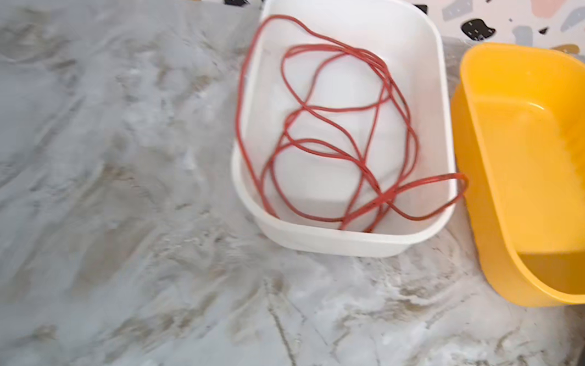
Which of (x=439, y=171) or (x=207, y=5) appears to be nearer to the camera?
(x=439, y=171)

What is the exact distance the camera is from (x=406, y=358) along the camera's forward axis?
0.864 ft

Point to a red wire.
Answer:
(385, 197)

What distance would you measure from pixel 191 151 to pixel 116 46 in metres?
0.130

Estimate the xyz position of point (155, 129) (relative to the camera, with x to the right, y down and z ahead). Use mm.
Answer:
(-111, -41, 358)

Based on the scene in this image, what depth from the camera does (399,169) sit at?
33.8 centimetres

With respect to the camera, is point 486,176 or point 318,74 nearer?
point 486,176

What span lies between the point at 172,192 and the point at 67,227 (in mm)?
72

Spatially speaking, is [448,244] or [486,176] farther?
[448,244]

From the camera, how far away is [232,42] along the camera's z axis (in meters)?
0.412

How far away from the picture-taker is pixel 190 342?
274 mm

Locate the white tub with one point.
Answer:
(348, 244)

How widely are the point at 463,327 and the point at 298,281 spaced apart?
0.457 ft

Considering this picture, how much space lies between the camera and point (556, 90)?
35.8 centimetres

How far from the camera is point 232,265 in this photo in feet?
0.982

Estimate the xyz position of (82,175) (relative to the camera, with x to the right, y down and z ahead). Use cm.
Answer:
(-15.6, -0.4, 33.5)

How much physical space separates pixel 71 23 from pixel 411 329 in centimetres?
40.2

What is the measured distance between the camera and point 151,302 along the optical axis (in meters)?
0.287

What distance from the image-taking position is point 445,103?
0.977ft
